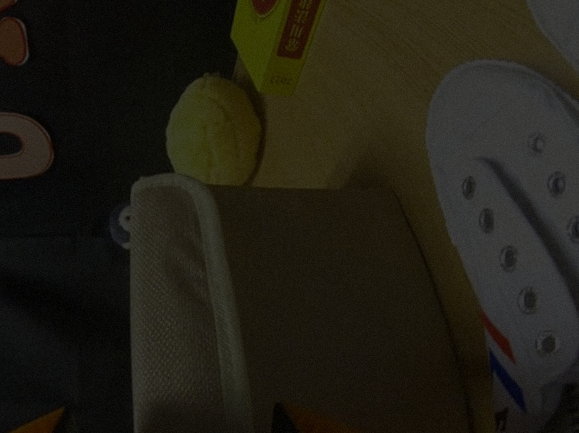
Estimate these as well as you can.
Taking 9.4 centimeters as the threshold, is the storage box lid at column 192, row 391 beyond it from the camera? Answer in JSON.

{"answer": true}

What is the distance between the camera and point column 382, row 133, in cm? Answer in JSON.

{"answer_cm": 29.3}

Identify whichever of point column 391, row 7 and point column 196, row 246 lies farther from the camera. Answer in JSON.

{"answer": "point column 391, row 7"}

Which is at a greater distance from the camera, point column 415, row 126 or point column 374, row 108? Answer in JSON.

{"answer": "point column 374, row 108"}

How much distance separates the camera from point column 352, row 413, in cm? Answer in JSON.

{"answer_cm": 15.4}

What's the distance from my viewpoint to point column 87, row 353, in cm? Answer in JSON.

{"answer_cm": 93.8}

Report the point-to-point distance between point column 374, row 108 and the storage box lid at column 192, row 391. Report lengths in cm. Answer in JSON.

{"answer_cm": 25.7}

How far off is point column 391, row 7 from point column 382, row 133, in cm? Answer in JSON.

{"answer_cm": 11.0}

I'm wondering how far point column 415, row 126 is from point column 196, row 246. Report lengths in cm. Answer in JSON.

{"answer_cm": 17.3}

